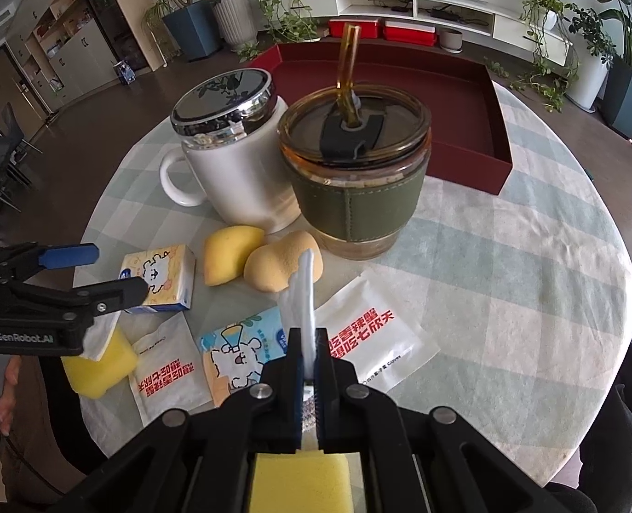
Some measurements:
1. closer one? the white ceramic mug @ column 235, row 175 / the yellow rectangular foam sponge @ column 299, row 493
The yellow rectangular foam sponge.
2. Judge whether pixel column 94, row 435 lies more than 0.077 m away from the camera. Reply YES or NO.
YES.
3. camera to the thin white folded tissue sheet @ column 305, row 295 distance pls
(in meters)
Roughly 0.117 m.
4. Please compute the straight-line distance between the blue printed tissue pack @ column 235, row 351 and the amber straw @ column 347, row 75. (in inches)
Roughly 6.7 in.
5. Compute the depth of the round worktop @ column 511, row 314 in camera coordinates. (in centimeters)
Roughly 17.6 cm.
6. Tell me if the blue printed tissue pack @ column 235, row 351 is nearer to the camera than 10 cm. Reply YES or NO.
NO.
